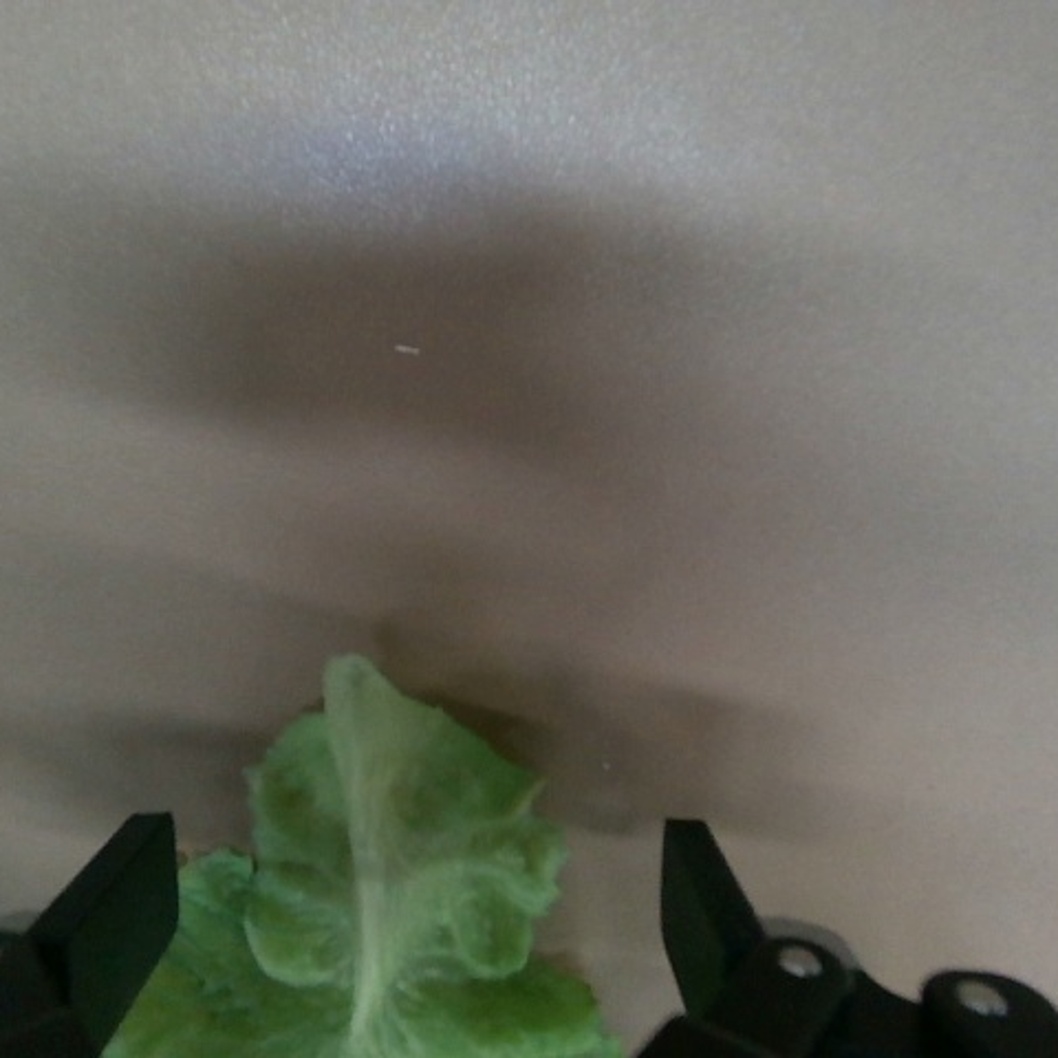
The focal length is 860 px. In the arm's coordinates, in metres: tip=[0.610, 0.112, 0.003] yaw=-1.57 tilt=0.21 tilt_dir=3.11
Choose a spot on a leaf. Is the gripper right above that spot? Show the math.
Leaf: at (380, 884)
Going straight down, the gripper lands at: (427, 842)
Offset right in the picture ≈ -0.008 m
Offset up in the picture ≈ -0.002 m
Picture right, in the arm's axes = (cos(yaw), sin(yaw)) = (cos(-1.57), sin(-1.57)) = (0.001, -1.000)
Picture up, in the arm's axes = (-sin(yaw), cos(yaw)) = (1.000, 0.001)
Move = offset right × picture right + offset up × picture up = -0.008 × (0.001, -1.000) + (-0.002) × (1.000, 0.001) = (-0.002, 0.008) m
Target = tip + move = (0.610, 0.112) + (-0.002, 0.008) = (0.608, 0.120) m
Length of the move = √((-0.002)² + 0.008²) = 0.008 m
Lined up (within 0.02 m)? 0.008 < 0.02, so yes
